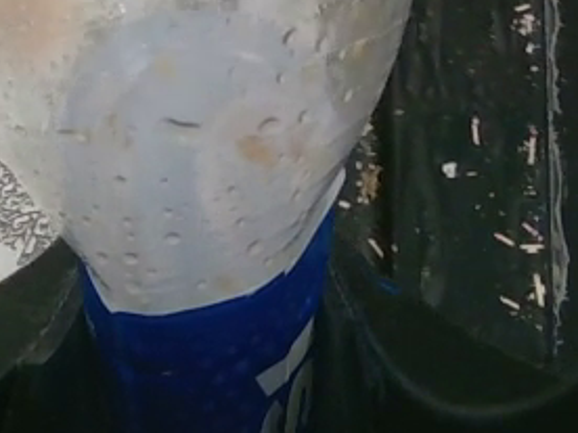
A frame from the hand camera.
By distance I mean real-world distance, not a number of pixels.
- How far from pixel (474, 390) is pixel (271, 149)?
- 2.7 cm
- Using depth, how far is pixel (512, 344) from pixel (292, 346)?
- 24.1 cm
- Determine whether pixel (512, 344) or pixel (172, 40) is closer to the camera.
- Pixel (172, 40)
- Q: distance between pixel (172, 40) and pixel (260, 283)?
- 2.8 cm
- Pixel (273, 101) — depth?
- 7.4 cm
